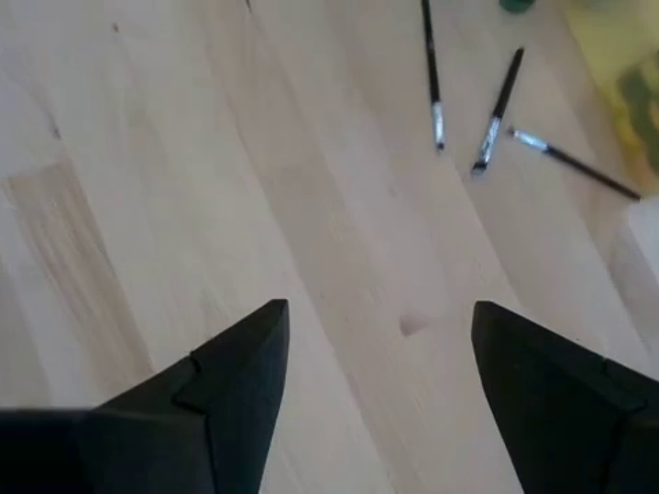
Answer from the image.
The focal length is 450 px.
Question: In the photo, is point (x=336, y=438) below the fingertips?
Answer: yes

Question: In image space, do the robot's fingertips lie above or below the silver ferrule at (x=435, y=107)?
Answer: below

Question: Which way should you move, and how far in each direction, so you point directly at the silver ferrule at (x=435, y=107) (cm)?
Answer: 5.8 right, then 3.4 up

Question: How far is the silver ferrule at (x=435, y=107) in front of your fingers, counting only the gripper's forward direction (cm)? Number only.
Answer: 25.3

